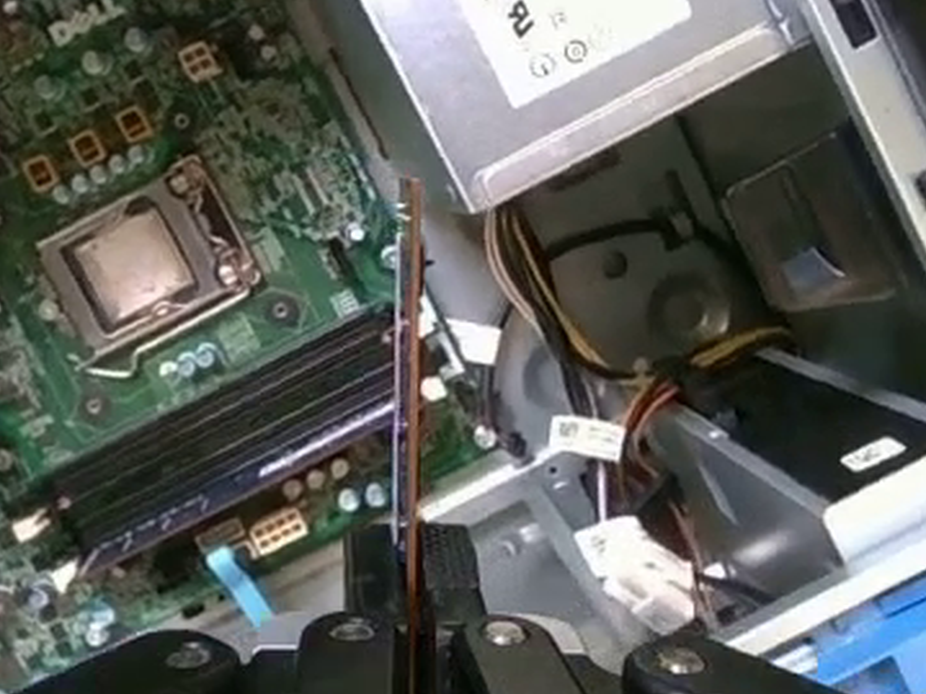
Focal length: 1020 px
If the image centre were the origin and the x-axis pointed right, would the square chip socket's x value be negative or positive?
A: positive B: negative
B
Counting pixel columns from the left edge, does the square chip socket come after the middle column?
A: yes B: no
B
